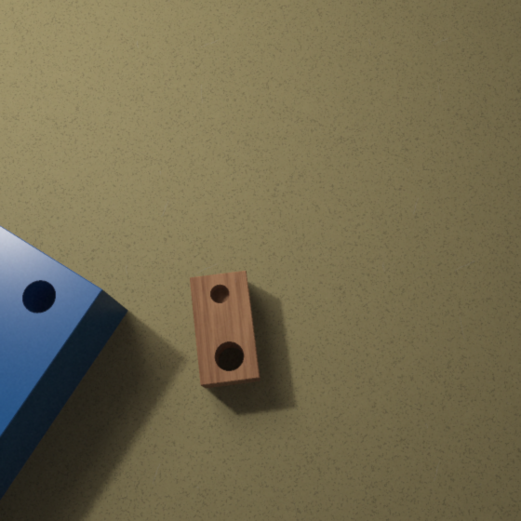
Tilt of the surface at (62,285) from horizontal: 0 degrees
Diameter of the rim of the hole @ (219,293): 0.5 inches
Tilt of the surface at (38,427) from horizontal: 90 degrees
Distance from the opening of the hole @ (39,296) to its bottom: 1.2 inches
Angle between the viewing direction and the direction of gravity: 15 degrees
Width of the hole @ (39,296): 0.7 inches
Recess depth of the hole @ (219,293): 0.4 inches
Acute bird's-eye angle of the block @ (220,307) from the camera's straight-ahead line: 6 degrees
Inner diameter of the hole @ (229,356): 0.7 inches
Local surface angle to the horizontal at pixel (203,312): 0 degrees
